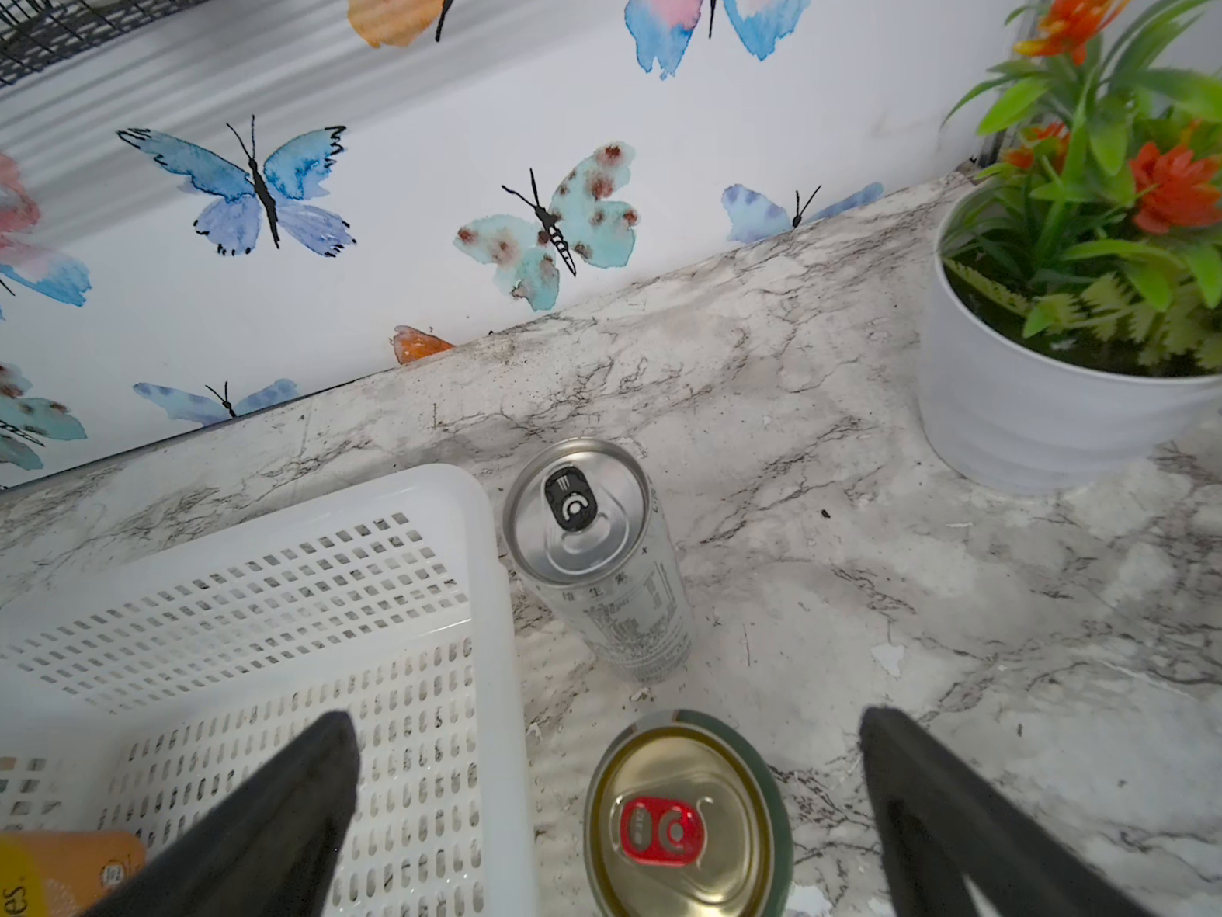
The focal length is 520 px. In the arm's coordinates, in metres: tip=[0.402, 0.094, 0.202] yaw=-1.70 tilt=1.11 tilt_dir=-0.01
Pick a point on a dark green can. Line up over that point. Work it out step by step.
Dark green can: at (679, 823)
Going straight down, the gripper lands at: (663, 792)
Error right in the image ~ 0.004 m
Error up in the image ~ -0.008 m
Image right, in the arm's axes = (cos(yaw), sin(yaw)) = (cos(-1.70), sin(-1.70)) = (-0.129, -0.992)
Image up, in the arm's axes = (-sin(yaw), cos(yaw)) = (0.992, -0.129)
Move = error right * image right + error up * image up = 0.004 * (-0.129, -0.992) + (-0.008) * (0.992, -0.129) = (-0.008, -0.003) m
Target = tip + move = (0.402, 0.094) + (-0.008, -0.003) = (0.394, 0.091) m
Length of the move = sqrt((-0.008)**2 + (-0.003)**2) = 0.009 m
Lined up to begin with (within 0.02 m)? 0.009 < 0.02, so yes
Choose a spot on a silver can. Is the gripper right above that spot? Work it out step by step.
Silver can: at (591, 540)
Going straight down, the gripper lands at: (663, 792)
Error right in the image ~ -0.015 m
Error up in the image ~ 0.065 m
Image right, in the arm's axes = (cos(yaw), sin(yaw)) = (cos(-1.70), sin(-1.70)) = (-0.129, -0.992)
Image up, in the arm's axes = (-sin(yaw), cos(yaw)) = (0.992, -0.129)
Move = error right * image right + error up * image up = -0.015 * (-0.129, -0.992) + 0.065 * (0.992, -0.129) = (0.066, 0.006) m
Target = tip + move = (0.402, 0.094) + (0.066, 0.006) = (0.468, 0.100) m
Length of the move = sqrt(0.066**2 + 0.006**2) = 0.066 m
Lined up (within 0.02 m)? 0.066 >= 0.02, so no
